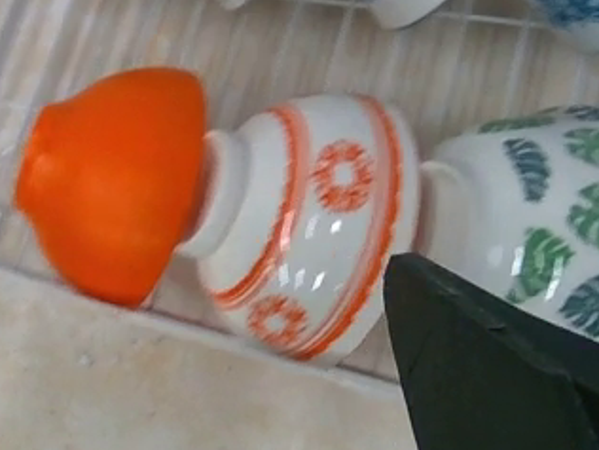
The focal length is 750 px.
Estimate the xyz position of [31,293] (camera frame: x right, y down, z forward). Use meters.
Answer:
(-0.153, 0.040, 0.411)

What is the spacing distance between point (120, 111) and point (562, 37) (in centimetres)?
18.0

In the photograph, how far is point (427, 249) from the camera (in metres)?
0.260

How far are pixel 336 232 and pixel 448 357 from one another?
13.0 cm

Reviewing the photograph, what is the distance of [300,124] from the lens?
270 mm

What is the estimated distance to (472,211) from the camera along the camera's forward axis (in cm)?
24.4

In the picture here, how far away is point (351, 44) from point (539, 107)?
0.101 meters

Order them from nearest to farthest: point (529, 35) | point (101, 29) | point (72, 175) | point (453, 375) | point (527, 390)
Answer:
point (527, 390) → point (453, 375) → point (72, 175) → point (529, 35) → point (101, 29)

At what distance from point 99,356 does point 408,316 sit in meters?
0.287

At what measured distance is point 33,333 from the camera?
15.95 inches

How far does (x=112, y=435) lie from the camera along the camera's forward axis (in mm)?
385

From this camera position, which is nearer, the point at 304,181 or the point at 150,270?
the point at 304,181

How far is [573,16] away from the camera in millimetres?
291

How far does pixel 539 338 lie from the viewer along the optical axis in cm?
11.0

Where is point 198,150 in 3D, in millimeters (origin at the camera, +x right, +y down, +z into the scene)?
(-39, -28, 280)

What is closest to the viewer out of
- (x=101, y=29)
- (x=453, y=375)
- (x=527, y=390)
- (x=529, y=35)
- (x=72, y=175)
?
(x=527, y=390)

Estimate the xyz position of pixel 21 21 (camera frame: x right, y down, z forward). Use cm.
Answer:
(-17.9, -13.1, 45.3)

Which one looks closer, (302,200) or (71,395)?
(302,200)

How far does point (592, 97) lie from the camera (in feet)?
1.245

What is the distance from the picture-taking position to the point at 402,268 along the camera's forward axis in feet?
0.487

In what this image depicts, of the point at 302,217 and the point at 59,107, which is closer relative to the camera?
the point at 302,217

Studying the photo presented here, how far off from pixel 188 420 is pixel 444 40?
9.33 inches

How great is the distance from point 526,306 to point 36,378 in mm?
274
